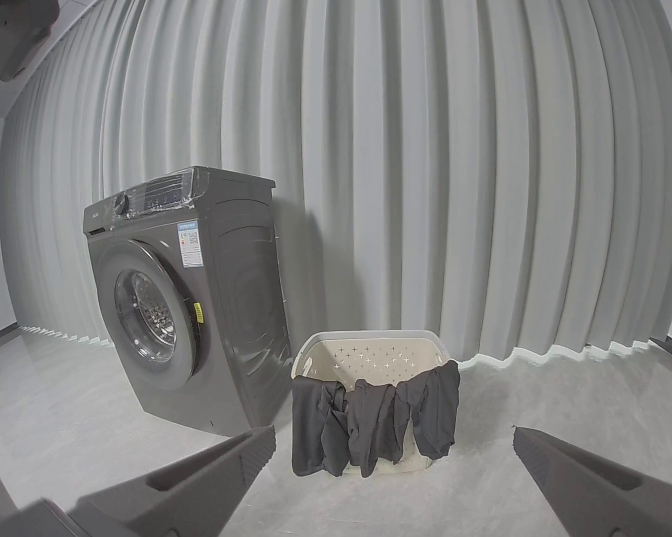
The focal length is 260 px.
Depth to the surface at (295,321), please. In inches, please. 46.5 in, roughly.
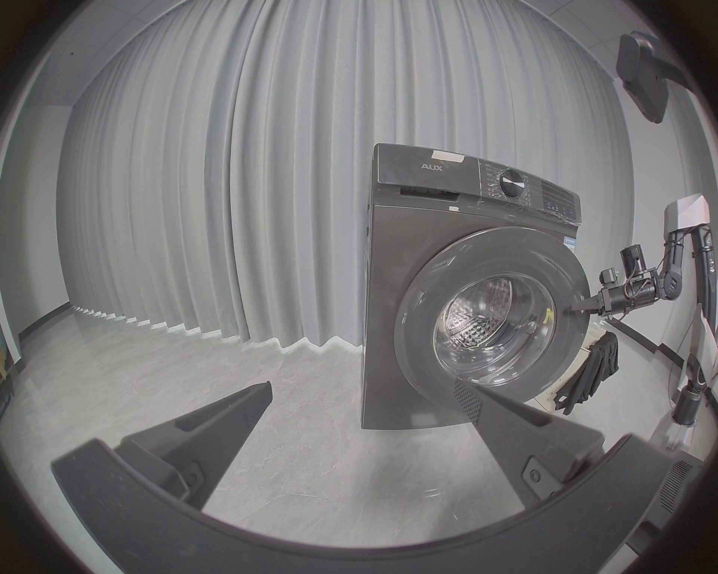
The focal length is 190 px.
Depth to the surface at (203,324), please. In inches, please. 40.0 in, roughly.
